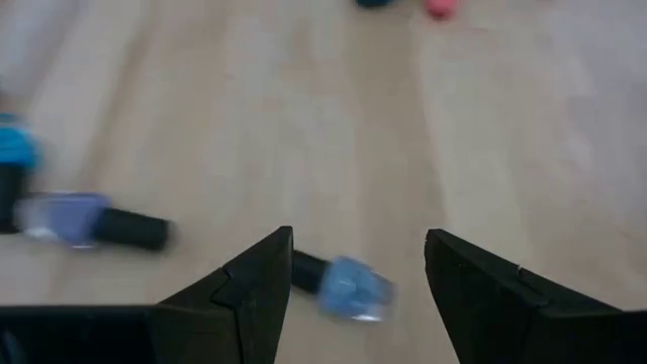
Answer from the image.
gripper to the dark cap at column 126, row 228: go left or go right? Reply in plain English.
Left.
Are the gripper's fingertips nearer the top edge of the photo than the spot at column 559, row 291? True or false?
True.
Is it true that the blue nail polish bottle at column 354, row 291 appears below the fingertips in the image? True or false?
True.
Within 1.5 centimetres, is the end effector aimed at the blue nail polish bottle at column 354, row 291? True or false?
False
